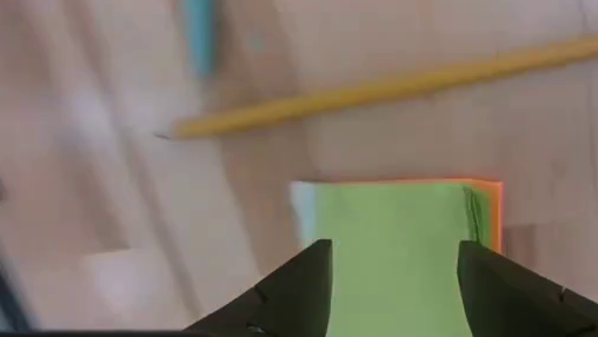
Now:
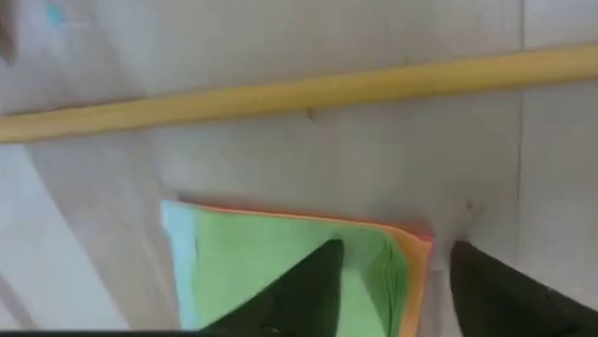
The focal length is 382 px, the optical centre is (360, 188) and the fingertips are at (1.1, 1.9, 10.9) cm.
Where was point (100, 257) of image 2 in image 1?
[254, 227]
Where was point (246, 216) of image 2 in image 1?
[358, 187]
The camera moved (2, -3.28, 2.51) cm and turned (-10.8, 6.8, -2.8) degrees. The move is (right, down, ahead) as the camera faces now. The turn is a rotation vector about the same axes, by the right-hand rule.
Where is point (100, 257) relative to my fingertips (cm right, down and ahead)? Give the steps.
Same point in image 1: (254, 227)
Lens distortion: small
Corrected for the turn = (254, 227) rotated by (10.8, -6.8, 2.8) degrees = (203, 148)
Shift in y = 148 - 257 = -109 px
Pixels from centre = 148 - 188 = -40 px
Depth = (focal length * move down - pixels from centre * move ahead) / shift = (382 * (-3.28) - (-40) * 2.51) / (-109) = (-1252.96 - (-100.4)) / (-109) = -1152.56 / (-109) = 10.6 cm
Right of the camera = (x - centre x) * depth / focal length = (100 - 360) * 10.6 / 382 = -7.2 cm
Down from the camera = (y - centre y) * depth / focal length = (257 - 188) * 10.6 / 382 = 1.9 cm
From the fingertips = (right, down, depth) - fingertips = (-7.2, 1.9, 10.6) - (1.1, 1.9, 10.9) = (-8.3, 0.0, -0.3) cm
If I closed now, would that point be between the fingertips? no
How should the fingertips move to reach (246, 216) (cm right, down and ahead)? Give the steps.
Same point in image 1: (358, 187)
Lens distortion: small
Corrected for the turn = (358, 187) rotated by (10.8, -6.8, 2.8) degrees = (314, 113)
Shift in y = 113 - 216 = -103 px
Pixels from centre = 113 - 188 = -75 px
Depth = (focal length * move down - pixels from centre * move ahead) / shift = (382 * (-3.28) - (-75) * 2.51) / (-103) = (-1252.96 - (-188.25)) / (-103) = -1064.71 / (-103) = 10.3 cm
Right of the camera = (x - centre x) * depth / focal length = (246 - 360) * 10.3 / 382 = -3.1 cm
Down from the camera = (y - centre y) * depth / focal length = (216 - 188) * 10.3 / 382 = 0.8 cm
From the fingertips = (right, down, depth) - fingertips = (-3.1, 0.8, 10.3) - (1.1, 1.9, 10.9) = (-4.2, -1.1, -0.6) cm
If I closed now, would that point be between the fingertips? maybe
